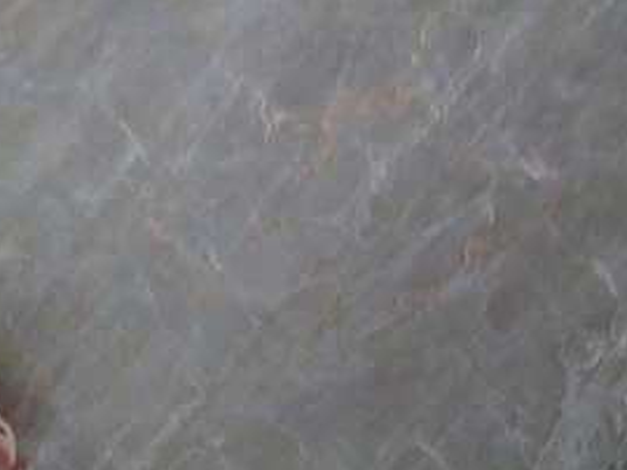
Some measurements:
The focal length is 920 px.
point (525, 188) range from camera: 254 millimeters
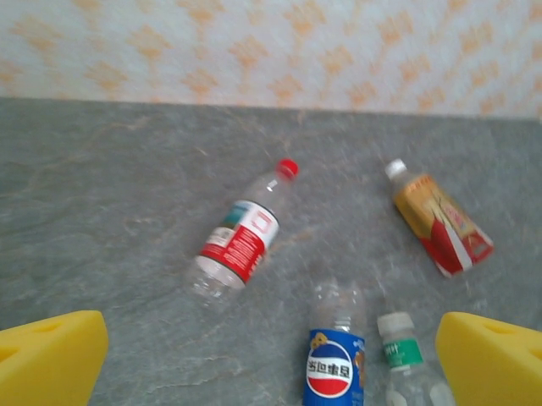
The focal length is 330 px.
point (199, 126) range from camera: 538 millimeters
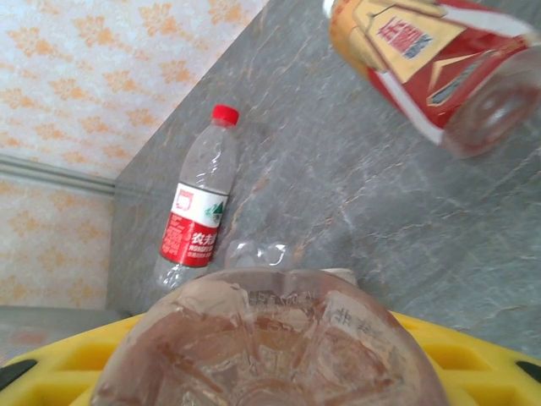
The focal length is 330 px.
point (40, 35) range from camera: 461 millimeters
